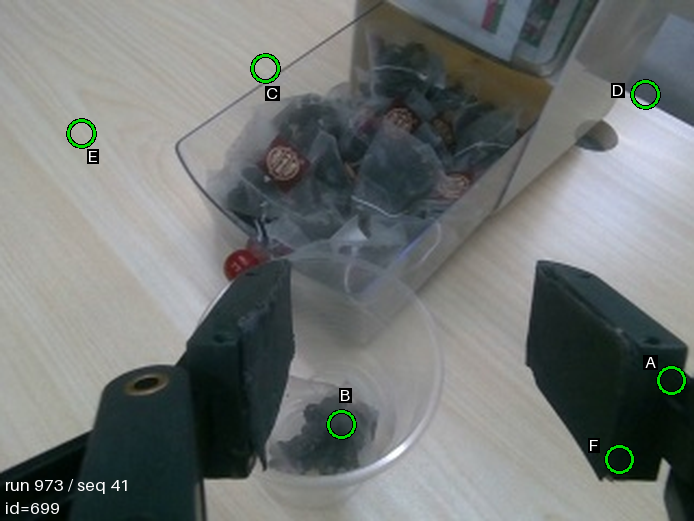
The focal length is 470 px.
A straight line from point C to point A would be 36.7 centimeters long.
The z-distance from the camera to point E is 31.4 centimeters.
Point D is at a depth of 159.6 centimeters.
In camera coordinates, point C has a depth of 37.3 centimeters.
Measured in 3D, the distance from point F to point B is 12.1 centimeters.
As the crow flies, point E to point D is 183.8 centimeters.
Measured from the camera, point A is 6.7 centimeters away.
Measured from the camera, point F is 7.2 centimeters away.
